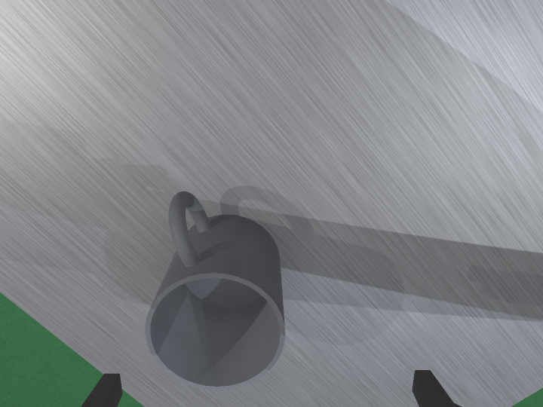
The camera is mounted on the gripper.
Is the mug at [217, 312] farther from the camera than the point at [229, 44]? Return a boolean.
true
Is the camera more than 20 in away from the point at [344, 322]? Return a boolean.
false
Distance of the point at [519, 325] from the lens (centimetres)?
about 36.0 cm
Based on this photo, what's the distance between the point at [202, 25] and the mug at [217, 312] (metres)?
about 0.212 m
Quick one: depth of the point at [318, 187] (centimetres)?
about 31.6 cm
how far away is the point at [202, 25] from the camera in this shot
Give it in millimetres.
about 278 mm
